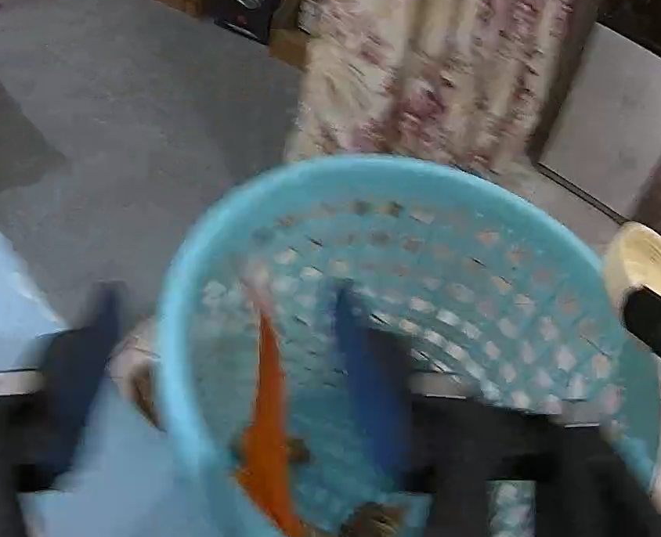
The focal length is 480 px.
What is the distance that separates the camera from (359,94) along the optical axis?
26.43 inches

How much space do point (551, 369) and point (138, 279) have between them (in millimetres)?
718

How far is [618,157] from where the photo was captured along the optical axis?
122.2 centimetres

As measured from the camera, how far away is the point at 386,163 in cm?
28.4

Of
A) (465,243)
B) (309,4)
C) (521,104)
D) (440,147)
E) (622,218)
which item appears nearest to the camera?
(465,243)

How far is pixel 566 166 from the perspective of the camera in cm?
134.9

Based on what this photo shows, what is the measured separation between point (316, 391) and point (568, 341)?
0.719 ft

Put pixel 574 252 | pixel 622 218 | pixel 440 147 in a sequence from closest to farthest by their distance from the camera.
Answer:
pixel 574 252 < pixel 440 147 < pixel 622 218

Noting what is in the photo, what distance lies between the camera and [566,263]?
275 millimetres

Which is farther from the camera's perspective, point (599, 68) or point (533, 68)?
point (599, 68)

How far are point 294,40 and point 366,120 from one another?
1.000m

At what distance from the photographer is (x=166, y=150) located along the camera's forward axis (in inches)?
42.67

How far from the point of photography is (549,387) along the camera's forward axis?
289mm

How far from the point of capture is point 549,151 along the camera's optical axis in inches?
53.68

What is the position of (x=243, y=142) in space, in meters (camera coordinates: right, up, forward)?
(-0.217, 0.318, 1.176)

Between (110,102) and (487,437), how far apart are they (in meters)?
1.348

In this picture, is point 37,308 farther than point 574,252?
No

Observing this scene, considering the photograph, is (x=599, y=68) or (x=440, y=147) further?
(x=599, y=68)

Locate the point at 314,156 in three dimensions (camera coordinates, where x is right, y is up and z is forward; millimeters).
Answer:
(-24, 178, 763)

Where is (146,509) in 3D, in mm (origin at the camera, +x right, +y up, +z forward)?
(-56, -85, 142)

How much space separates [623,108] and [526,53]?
43.4 cm

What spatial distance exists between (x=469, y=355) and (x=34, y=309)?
0.288 meters

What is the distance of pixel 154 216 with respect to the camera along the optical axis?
0.931 metres
